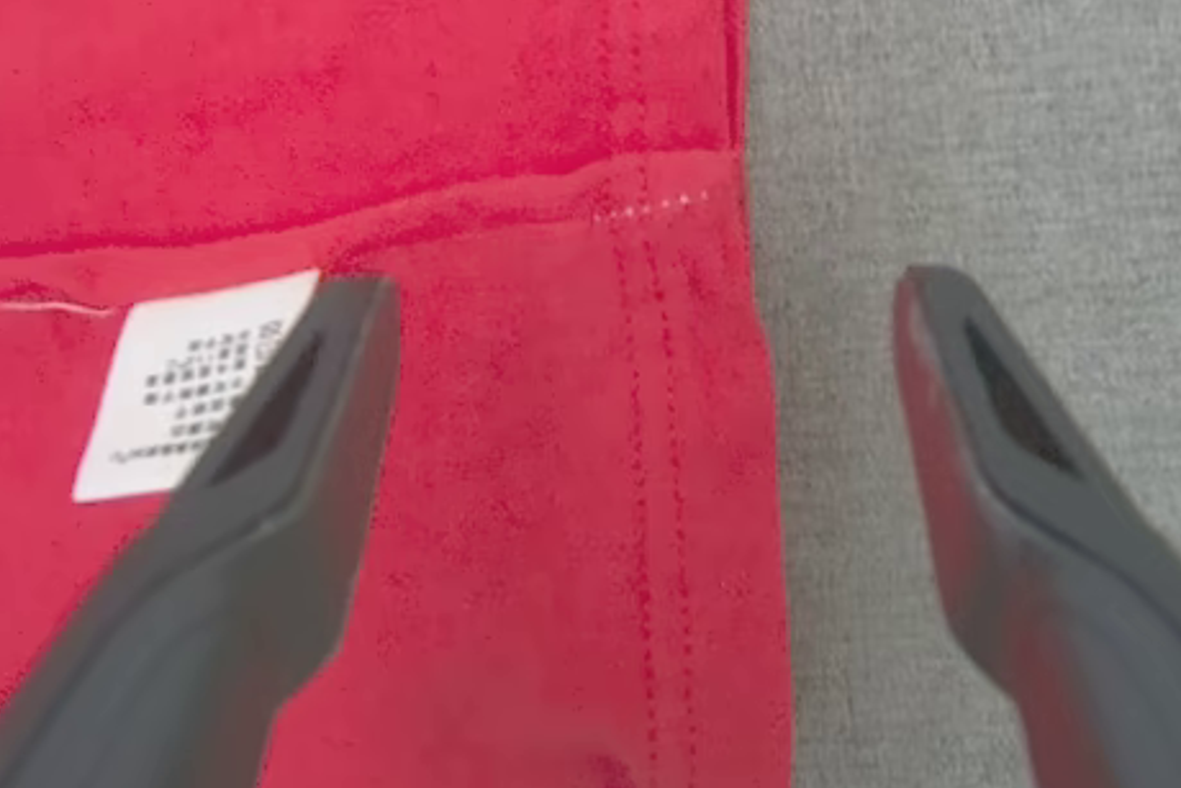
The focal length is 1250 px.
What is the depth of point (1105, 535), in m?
0.080
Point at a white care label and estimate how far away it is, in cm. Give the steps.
Location: (204, 337)
Edges: (78, 502), (231, 289)
Size in pixels = sqrt((231 - 78)**2 + (502 - 289)**2) = 262 px
Physical size ~ 3.4 cm
Distance from the camera = focal length * physical size / size in pixels = 1250 * 3.4 / 262 = 16.2 cm
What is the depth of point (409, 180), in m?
0.182
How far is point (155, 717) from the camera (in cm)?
6.9
